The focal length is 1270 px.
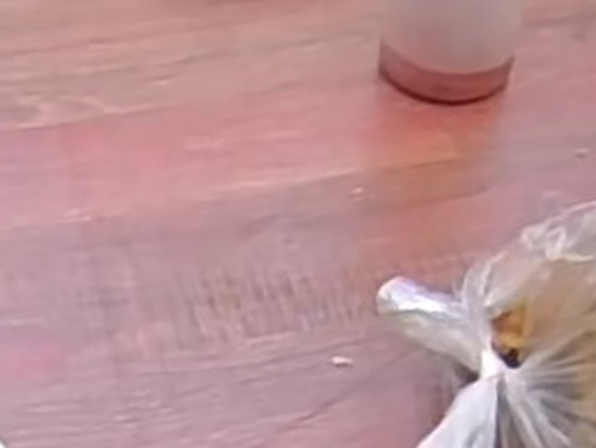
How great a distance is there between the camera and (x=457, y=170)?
44.4 centimetres

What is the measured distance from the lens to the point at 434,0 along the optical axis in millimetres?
448

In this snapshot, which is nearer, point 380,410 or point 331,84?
point 380,410

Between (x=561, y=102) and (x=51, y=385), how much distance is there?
219 millimetres

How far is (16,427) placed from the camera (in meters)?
0.35

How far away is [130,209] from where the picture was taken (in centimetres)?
41.8

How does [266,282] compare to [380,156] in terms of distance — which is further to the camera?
[380,156]

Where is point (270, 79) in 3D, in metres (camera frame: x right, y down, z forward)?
(-0.010, -0.053, 0.472)

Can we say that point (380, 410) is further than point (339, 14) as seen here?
No

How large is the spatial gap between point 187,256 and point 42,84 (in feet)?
0.34

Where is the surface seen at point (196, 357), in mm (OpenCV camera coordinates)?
(-30, 39, 374)

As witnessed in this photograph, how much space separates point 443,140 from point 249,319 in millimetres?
111

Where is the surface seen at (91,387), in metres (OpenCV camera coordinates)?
(-0.059, 0.047, 0.363)

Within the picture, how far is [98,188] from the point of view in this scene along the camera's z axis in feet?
1.39

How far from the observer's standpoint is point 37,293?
15.32 inches

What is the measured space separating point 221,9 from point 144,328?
0.17 metres

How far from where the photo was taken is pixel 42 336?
37.6 cm

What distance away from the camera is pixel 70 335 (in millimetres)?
377

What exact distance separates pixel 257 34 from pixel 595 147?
0.13m

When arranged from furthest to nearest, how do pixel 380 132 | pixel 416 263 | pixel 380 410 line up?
pixel 380 132 → pixel 416 263 → pixel 380 410

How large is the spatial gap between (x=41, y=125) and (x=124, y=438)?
0.14 meters

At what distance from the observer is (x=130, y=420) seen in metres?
0.36

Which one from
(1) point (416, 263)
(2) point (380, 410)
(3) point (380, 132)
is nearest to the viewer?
(2) point (380, 410)
